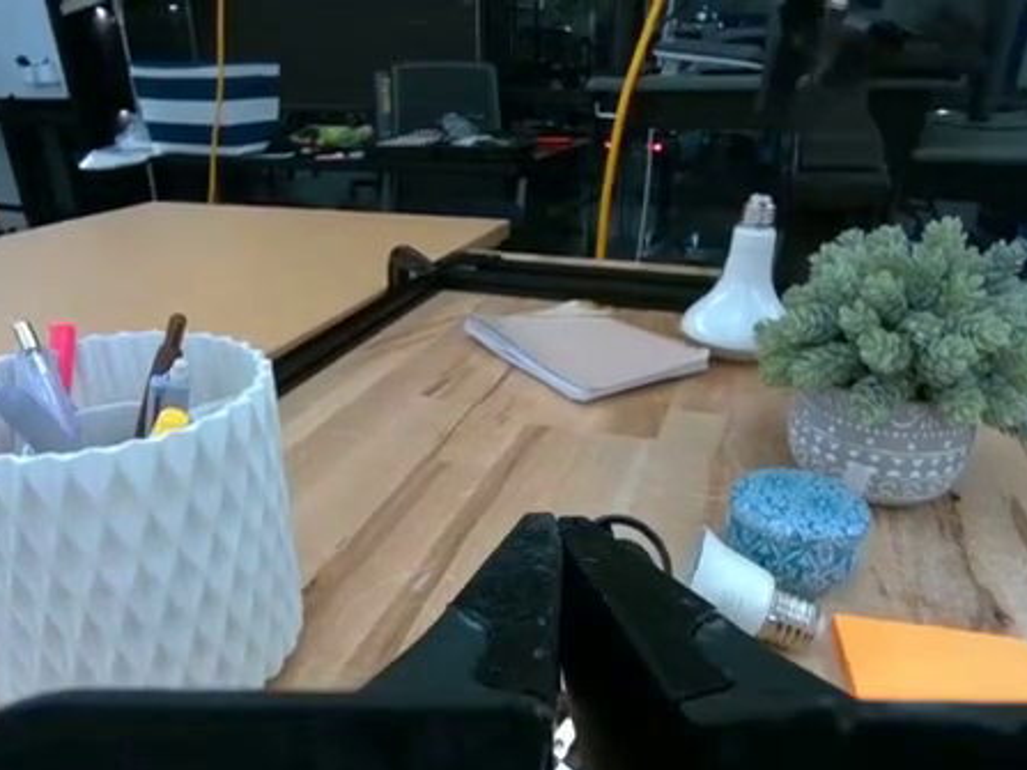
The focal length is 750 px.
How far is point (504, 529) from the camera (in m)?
0.396
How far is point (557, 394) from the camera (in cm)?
55.7
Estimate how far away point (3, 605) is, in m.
0.241
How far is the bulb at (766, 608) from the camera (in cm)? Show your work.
Actual span ≈ 6.0 cm
Edge pixels: (699, 561), (812, 640)
Span in pixels = √((812 - 699)² + (640 - 561)²) = 138 px
Depth = focal length × actual span / span in pixels = 750 × 6.0 / 138 = 32.6 cm
